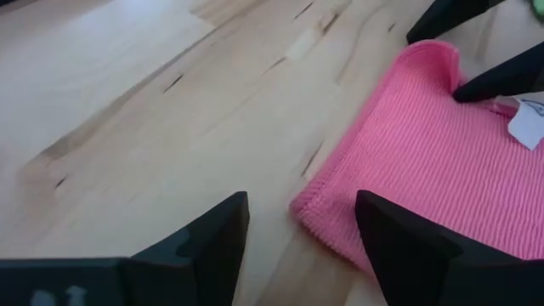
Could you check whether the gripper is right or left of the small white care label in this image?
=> Left
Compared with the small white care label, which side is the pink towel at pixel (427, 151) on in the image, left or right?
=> Left
